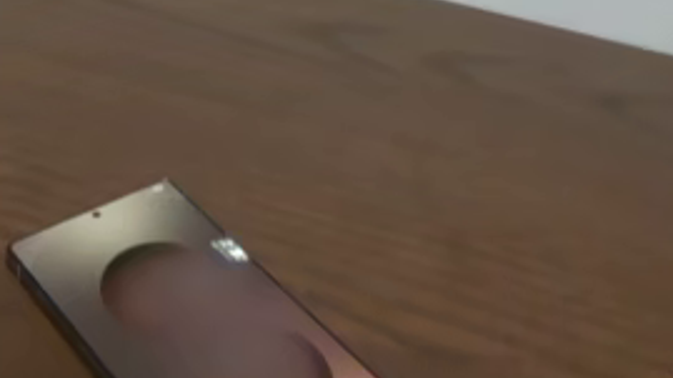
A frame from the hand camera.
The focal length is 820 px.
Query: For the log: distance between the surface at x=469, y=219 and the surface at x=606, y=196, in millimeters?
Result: Looks like 94 mm.
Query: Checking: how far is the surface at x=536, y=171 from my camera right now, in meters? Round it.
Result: 0.45 m or so.
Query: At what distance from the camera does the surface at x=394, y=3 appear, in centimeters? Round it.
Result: I'd say 58 cm.
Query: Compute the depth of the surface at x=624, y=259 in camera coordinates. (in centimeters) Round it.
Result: That's 41 cm.
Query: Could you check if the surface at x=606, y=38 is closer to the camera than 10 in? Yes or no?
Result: No.
